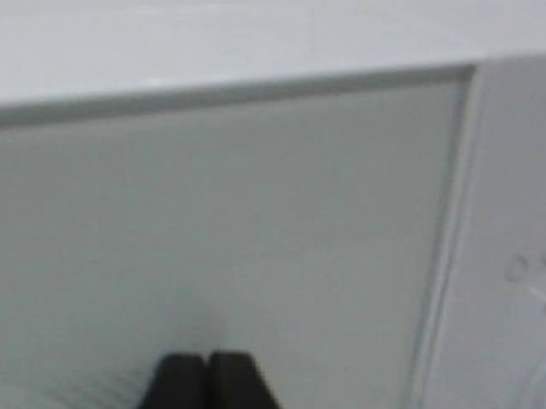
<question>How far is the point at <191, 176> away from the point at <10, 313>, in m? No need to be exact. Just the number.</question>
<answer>0.03</answer>
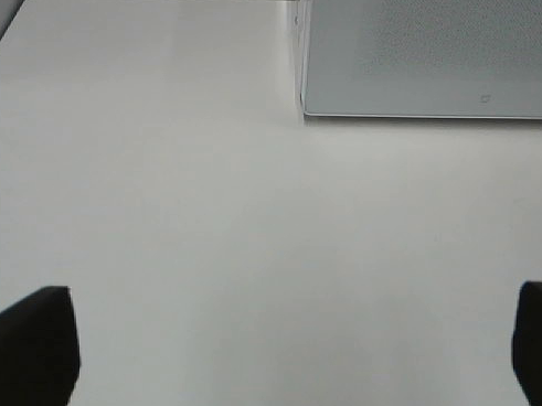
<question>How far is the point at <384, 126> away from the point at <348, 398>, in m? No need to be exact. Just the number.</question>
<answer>0.27</answer>
